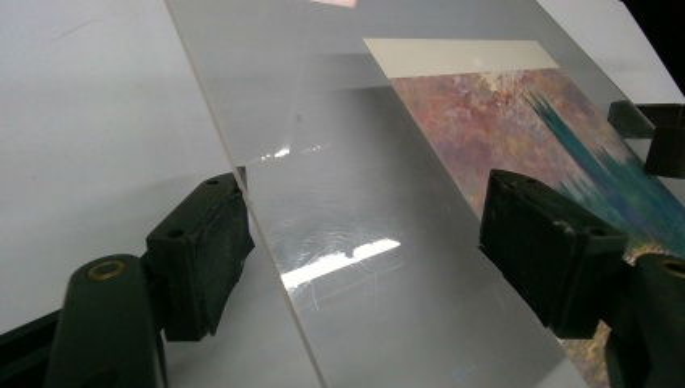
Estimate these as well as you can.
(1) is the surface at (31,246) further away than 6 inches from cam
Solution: no
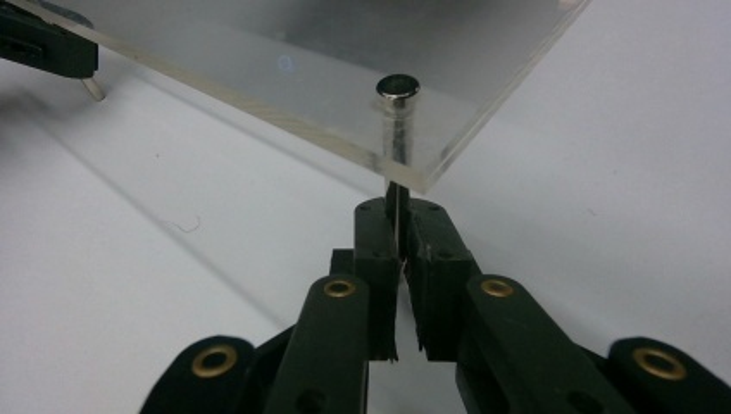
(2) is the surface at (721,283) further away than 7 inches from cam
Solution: no
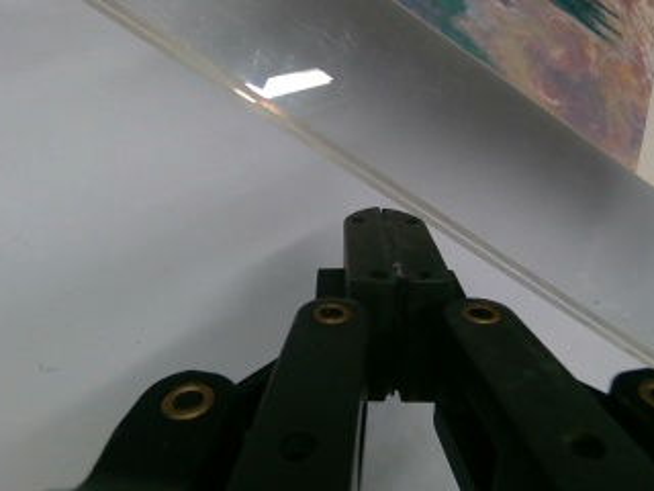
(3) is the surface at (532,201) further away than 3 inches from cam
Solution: yes
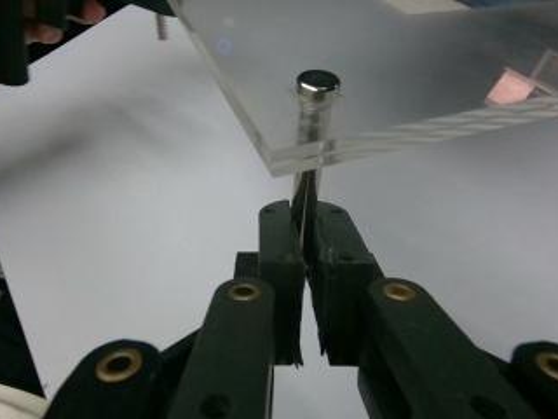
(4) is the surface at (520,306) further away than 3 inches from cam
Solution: yes
